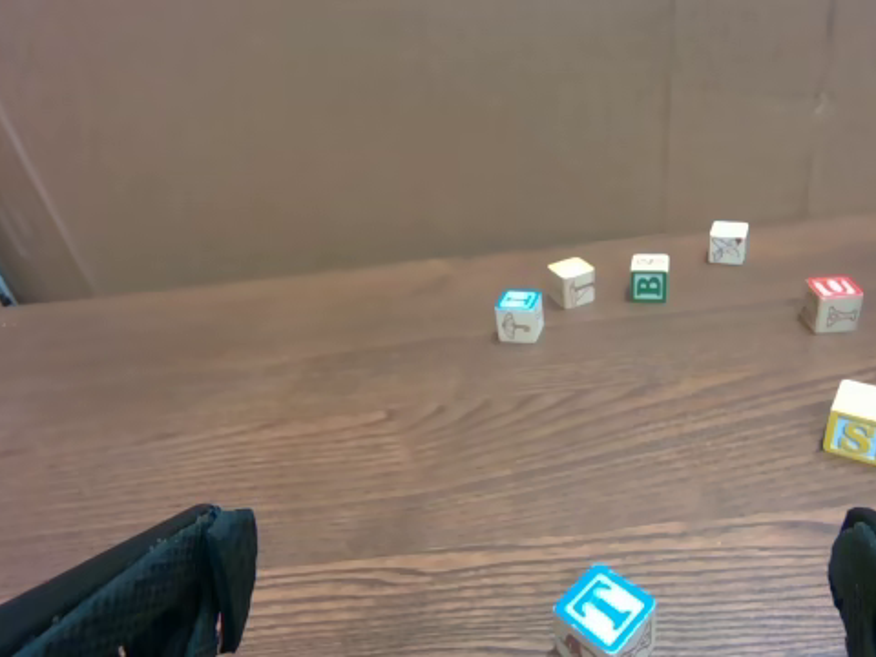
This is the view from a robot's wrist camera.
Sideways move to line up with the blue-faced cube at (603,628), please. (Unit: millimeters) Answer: Approximately 33 mm right.
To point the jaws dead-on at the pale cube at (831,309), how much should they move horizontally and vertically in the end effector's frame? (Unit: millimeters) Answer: It's 224 mm right and 101 mm down.
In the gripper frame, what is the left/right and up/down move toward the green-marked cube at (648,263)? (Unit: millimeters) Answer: Go 108 mm right and 96 mm down.
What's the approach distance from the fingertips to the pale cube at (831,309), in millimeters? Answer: Looks like 316 mm.
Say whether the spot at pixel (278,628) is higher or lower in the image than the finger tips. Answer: In the image, the spot at pixel (278,628) appears lower than the finger tips.
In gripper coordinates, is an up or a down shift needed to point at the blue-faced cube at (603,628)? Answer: Move down.
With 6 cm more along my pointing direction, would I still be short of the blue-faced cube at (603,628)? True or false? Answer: True
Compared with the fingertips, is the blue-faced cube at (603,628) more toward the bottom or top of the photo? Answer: The blue-faced cube at (603,628) is closer to the bottom edge than the fingertips.
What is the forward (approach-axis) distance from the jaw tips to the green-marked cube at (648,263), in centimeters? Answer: 39.7 cm along the approach axis.
